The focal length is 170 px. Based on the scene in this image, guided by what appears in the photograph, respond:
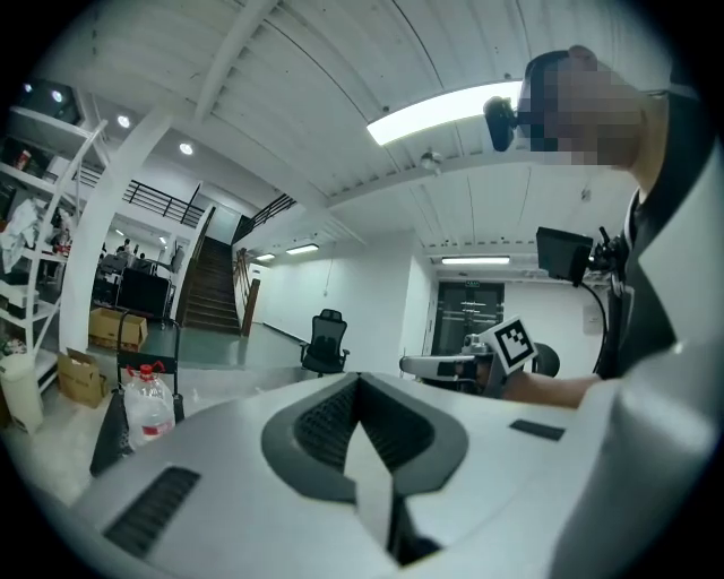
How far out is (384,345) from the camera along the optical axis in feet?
9.143

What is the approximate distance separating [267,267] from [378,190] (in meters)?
5.336

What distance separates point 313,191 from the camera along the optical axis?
2289 millimetres

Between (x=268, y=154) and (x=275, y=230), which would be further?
(x=275, y=230)

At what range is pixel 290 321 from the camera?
446.2 centimetres

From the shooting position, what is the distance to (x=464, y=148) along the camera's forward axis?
1.248m

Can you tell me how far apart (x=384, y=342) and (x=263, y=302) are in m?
4.678

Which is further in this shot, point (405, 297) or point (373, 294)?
point (373, 294)

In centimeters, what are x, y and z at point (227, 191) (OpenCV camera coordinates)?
(-572.1, -431.4, 577.3)

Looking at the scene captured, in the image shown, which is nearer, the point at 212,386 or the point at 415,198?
the point at 212,386

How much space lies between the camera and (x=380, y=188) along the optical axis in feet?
6.188

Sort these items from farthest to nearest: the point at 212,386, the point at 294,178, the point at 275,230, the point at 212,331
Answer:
the point at 275,230
the point at 212,331
the point at 294,178
the point at 212,386

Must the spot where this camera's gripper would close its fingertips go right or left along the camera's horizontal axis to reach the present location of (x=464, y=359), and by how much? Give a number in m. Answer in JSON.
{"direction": "right", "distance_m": 0.141}

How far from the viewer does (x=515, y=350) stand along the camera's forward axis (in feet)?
0.581

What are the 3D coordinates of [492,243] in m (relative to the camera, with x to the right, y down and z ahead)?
(2.556, -0.897, 2.745)

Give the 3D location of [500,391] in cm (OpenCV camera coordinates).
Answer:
(19.5, 14.0, 17.6)

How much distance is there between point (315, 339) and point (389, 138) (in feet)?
8.064

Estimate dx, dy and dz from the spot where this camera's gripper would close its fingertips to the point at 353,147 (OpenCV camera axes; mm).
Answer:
(-71, -1604, 1431)

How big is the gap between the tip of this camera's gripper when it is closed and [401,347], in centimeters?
281.5

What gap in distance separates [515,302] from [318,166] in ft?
17.617

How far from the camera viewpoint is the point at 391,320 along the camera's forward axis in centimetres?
281.6

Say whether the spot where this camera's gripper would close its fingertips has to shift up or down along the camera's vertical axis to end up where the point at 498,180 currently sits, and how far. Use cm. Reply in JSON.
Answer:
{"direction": "up", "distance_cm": 132.5}

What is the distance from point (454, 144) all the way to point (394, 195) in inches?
41.62

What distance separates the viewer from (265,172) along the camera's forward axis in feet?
5.743

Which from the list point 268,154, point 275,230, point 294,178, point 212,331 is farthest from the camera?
point 275,230

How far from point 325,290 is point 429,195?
286.4 cm

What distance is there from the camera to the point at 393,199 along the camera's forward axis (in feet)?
7.537
